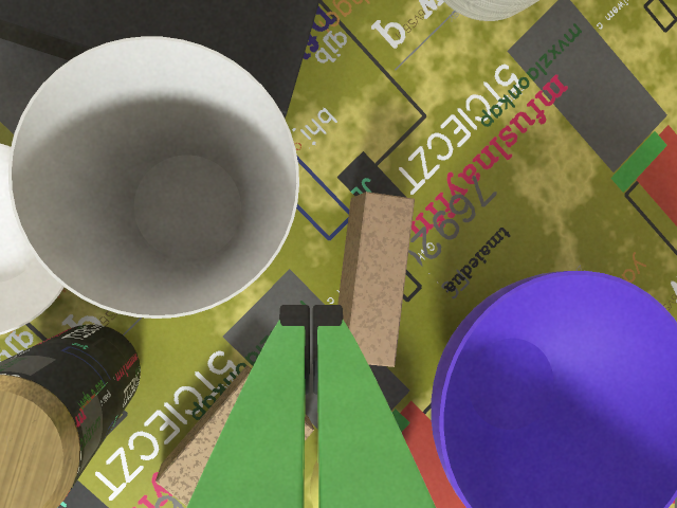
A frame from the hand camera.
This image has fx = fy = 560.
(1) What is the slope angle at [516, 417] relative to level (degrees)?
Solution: 0
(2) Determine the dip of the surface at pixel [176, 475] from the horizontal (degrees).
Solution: 0
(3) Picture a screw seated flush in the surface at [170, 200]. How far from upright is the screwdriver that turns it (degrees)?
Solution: 0
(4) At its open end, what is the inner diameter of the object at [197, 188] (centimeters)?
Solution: 9.2
